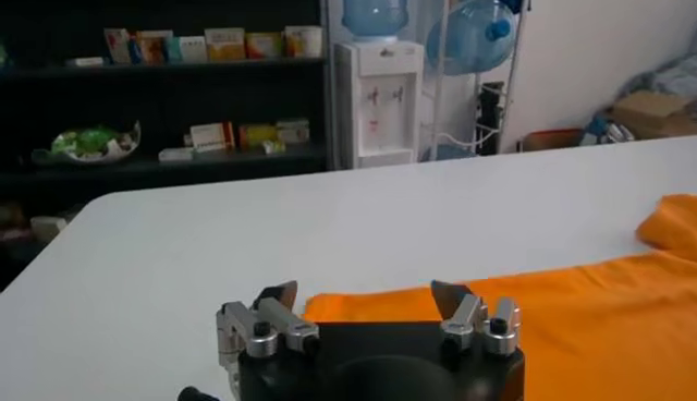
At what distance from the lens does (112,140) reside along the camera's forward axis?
138.6cm

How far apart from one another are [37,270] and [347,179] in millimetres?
345

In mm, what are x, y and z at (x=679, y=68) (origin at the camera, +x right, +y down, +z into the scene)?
(1786, -727, 1928)

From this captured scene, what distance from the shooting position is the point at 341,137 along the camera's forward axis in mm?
1601

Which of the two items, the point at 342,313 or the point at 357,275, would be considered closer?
the point at 342,313

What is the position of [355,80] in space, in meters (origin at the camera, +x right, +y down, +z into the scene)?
(0.020, -0.461, 1.353)

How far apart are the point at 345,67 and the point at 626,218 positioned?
1.18m

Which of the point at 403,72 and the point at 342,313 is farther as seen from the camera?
the point at 403,72

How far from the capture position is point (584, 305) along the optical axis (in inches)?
11.08

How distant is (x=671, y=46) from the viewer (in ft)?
6.55

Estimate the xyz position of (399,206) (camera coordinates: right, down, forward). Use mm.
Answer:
(58, 5, 425)

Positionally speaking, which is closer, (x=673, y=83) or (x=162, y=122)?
(x=162, y=122)

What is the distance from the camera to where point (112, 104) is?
60.63 inches

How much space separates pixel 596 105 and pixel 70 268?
2.52 metres

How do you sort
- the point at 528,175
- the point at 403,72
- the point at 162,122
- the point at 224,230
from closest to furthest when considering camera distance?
the point at 224,230 < the point at 528,175 < the point at 403,72 < the point at 162,122

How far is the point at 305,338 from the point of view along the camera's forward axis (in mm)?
150

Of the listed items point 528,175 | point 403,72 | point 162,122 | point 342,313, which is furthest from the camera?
point 162,122

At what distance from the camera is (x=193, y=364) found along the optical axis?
0.24 metres

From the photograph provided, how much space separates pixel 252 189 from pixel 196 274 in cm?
16.8

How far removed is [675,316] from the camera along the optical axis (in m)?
0.27

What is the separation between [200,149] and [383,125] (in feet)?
2.66

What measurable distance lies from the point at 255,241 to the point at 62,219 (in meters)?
1.68

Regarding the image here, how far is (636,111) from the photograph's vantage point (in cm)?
184.2
